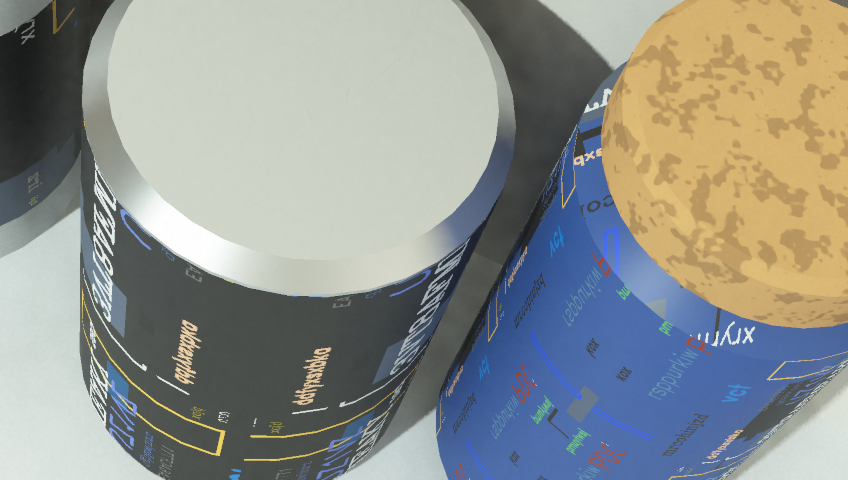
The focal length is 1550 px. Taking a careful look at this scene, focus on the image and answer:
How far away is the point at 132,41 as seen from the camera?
0.257 metres

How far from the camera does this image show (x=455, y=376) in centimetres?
33.2

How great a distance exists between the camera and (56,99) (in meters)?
0.317

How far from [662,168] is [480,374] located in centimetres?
9.1

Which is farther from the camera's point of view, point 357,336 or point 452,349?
point 452,349

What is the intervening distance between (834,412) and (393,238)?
0.167 meters

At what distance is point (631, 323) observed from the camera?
249 millimetres

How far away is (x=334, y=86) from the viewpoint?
260mm

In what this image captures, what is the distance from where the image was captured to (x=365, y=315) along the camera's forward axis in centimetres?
25.7

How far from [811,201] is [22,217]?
0.606ft

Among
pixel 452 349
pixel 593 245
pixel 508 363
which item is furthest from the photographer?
pixel 452 349

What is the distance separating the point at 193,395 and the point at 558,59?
0.097 meters

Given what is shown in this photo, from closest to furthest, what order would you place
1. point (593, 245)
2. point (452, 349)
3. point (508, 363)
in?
point (593, 245), point (508, 363), point (452, 349)

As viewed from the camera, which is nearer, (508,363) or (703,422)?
(703,422)

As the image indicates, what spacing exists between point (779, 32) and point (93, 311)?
0.138m

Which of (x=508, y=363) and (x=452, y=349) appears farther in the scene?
(x=452, y=349)

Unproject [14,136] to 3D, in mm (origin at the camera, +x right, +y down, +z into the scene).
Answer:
(-83, -21, 314)

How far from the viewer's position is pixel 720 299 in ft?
0.770

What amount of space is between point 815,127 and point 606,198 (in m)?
0.034

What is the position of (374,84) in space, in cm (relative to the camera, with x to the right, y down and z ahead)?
(-0.8, -2.6, 26.2)

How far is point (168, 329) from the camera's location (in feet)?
0.882

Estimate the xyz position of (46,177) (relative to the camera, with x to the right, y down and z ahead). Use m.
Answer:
(-0.083, -0.014, 0.339)

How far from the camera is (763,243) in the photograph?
0.748ft
